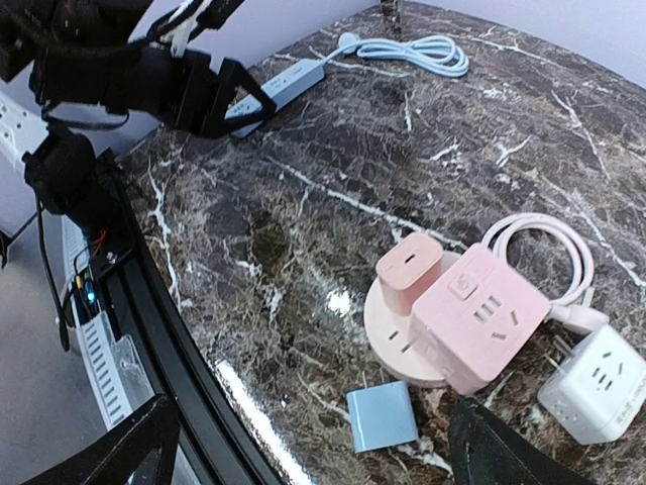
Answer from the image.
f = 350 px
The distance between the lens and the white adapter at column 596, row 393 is 6 inches.
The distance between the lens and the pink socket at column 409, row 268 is 8 inches.
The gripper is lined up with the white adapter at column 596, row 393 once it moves 6 inches to the right and 2 inches down.
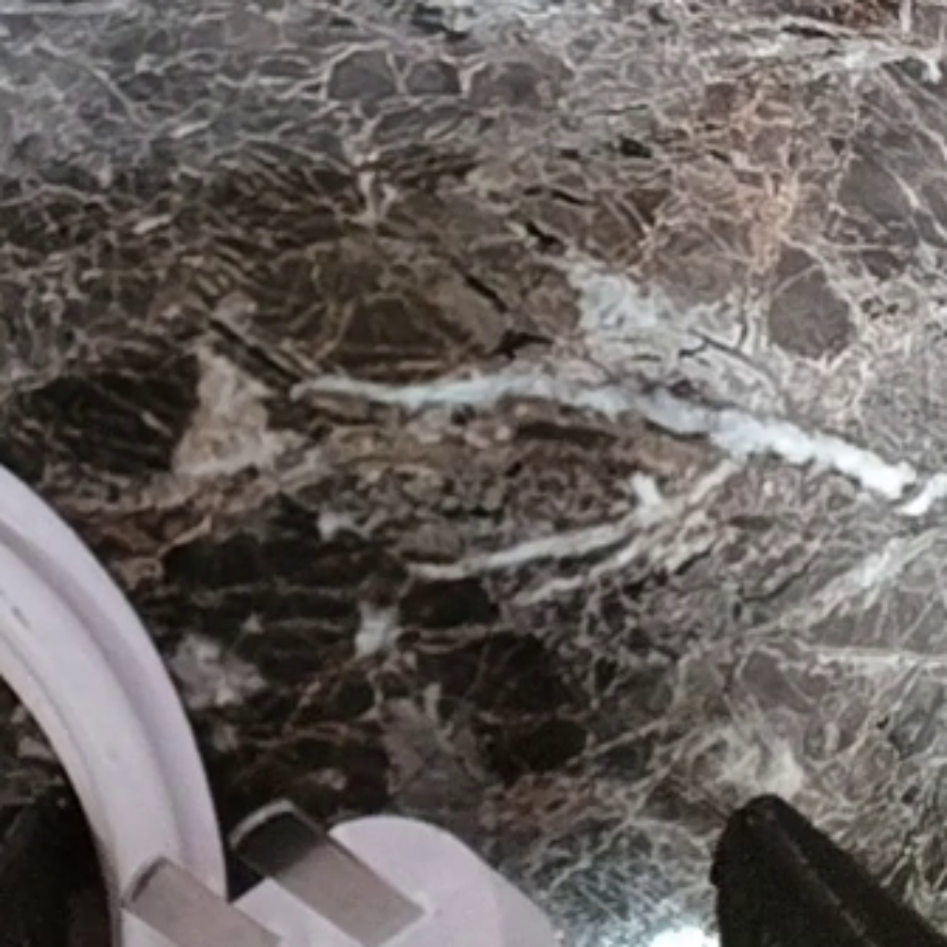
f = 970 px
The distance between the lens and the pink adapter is 3 inches.
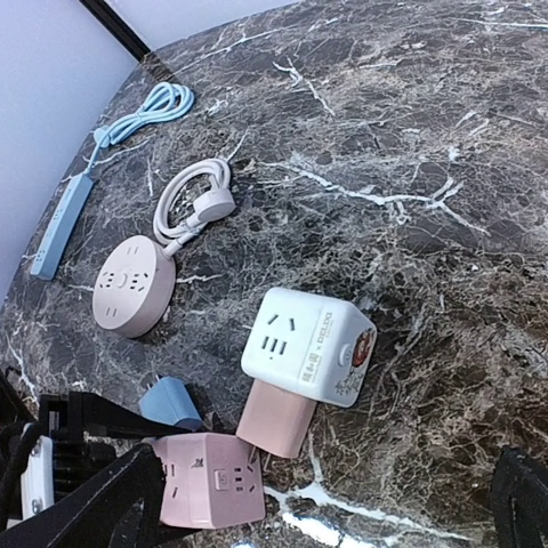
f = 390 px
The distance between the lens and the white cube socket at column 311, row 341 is 8 inches.
